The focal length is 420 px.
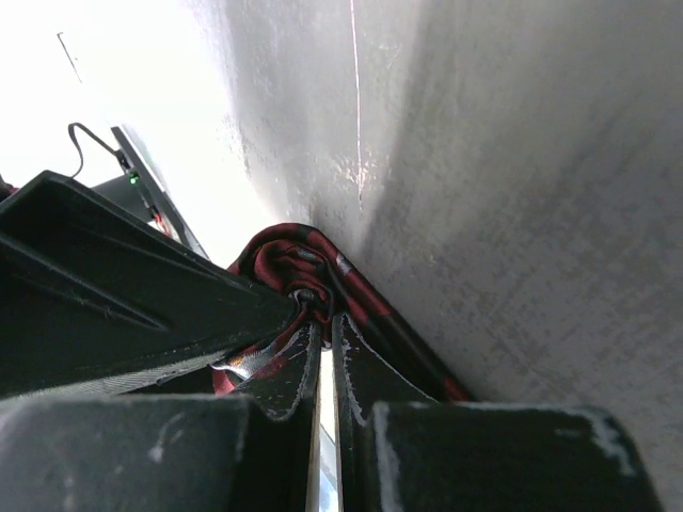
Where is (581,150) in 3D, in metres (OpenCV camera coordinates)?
(0.030, -0.014, 0.053)

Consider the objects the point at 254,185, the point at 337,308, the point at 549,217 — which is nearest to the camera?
the point at 549,217

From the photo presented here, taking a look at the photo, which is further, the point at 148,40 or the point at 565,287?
the point at 148,40

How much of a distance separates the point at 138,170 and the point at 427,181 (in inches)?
18.61

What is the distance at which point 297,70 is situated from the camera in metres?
0.10

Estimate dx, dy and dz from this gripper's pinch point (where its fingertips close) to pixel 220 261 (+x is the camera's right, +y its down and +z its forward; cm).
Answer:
(-9.9, -1.8, 20.4)

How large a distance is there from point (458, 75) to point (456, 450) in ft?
0.17

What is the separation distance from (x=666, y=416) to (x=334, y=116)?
0.08 meters

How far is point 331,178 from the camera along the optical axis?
0.11 metres

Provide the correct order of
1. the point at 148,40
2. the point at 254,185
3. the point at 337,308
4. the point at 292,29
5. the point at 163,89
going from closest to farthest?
1. the point at 292,29
2. the point at 337,308
3. the point at 254,185
4. the point at 148,40
5. the point at 163,89

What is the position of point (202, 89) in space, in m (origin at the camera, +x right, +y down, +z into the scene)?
(-0.056, -0.069, 0.168)

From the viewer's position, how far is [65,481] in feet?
0.10

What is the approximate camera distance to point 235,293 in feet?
0.41

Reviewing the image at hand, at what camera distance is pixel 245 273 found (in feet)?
0.45

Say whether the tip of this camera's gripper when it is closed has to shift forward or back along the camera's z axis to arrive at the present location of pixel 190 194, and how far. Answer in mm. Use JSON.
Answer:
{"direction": "forward", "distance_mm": 164}

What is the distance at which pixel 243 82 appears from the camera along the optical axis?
0.13 m

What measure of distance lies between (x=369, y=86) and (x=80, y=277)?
0.288 feet

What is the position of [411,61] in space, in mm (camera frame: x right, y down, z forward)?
(12, -33, 69)

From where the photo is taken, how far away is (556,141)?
5.5cm

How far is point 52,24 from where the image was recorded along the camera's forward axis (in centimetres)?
58.3

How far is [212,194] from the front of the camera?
0.25 meters

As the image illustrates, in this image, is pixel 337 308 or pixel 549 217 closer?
pixel 549 217

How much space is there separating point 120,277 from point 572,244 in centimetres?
11.0

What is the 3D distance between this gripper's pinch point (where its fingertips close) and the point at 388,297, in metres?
0.04

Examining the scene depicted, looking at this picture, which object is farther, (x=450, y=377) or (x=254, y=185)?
(x=254, y=185)

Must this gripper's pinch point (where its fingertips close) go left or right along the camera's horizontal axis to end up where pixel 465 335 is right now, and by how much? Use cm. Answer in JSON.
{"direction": "right", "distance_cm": 3.2}

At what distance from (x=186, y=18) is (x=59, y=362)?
0.394ft
